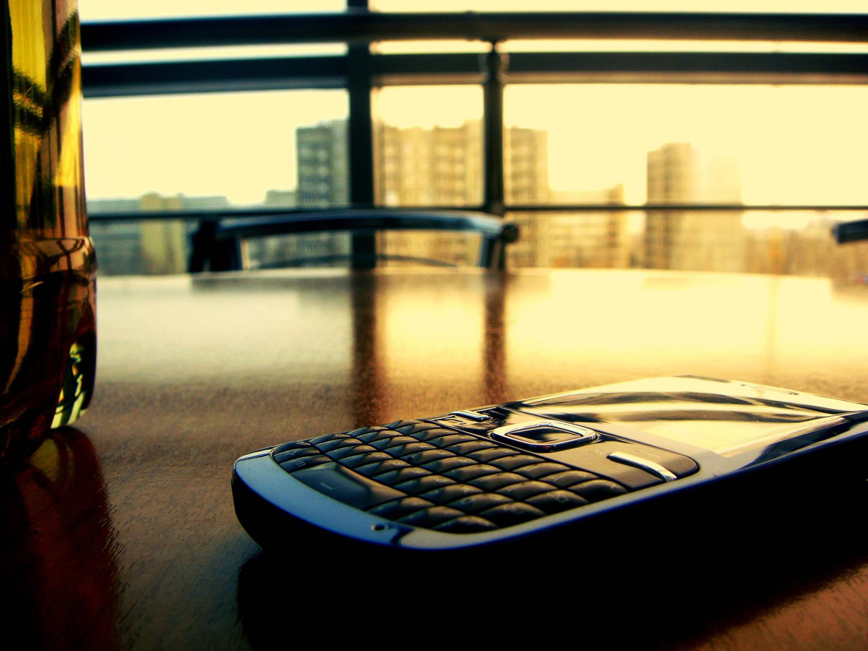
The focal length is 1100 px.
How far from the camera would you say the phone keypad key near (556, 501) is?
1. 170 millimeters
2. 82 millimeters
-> 1.
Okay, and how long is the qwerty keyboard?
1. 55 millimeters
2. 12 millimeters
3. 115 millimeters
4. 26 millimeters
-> 1.
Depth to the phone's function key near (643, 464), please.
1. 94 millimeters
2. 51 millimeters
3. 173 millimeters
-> 3.
